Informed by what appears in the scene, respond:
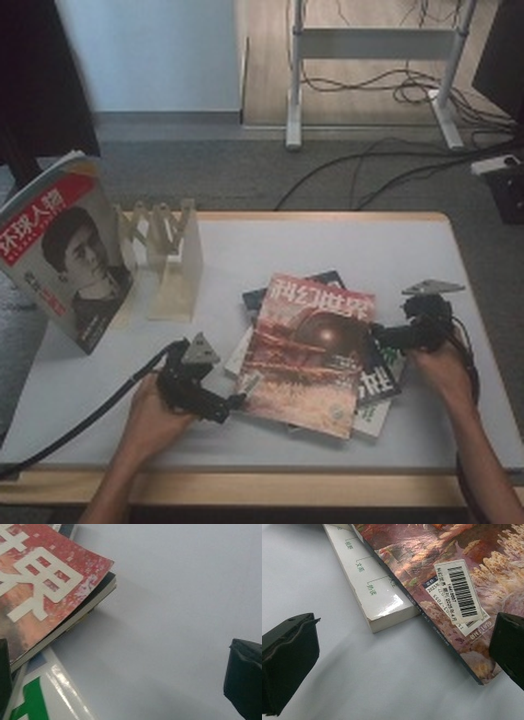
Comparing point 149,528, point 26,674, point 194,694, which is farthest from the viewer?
point 149,528

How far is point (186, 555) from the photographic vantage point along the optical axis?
0.616ft

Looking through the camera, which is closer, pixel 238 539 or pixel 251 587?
pixel 251 587

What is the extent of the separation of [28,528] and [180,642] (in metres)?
0.117

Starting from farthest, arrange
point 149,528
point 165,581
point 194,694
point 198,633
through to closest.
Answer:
point 149,528 → point 165,581 → point 198,633 → point 194,694

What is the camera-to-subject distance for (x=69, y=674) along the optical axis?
127 mm

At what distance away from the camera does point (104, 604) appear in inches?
6.12

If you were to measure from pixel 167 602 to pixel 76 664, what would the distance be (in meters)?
0.072

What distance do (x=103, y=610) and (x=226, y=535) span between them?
122 millimetres

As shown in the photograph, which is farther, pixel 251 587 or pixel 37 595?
pixel 251 587

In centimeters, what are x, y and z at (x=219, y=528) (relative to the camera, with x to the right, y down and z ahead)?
(7.0, -7.5, 20.8)

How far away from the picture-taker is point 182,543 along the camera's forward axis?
0.639 feet

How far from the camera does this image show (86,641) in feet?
0.456

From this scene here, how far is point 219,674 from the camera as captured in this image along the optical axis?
0.451ft

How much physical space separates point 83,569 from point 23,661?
2.29 inches

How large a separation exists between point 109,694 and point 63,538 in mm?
95

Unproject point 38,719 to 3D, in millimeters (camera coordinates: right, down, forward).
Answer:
(-40, 43, 97)

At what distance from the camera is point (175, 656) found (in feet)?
0.460

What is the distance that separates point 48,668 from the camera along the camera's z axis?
0.110 meters

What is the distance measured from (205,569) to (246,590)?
3.0 centimetres

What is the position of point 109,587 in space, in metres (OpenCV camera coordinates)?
(-0.012, -0.018, 0.129)

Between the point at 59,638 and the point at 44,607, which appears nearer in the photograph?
the point at 44,607

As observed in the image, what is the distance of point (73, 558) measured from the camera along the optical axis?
5.24 inches
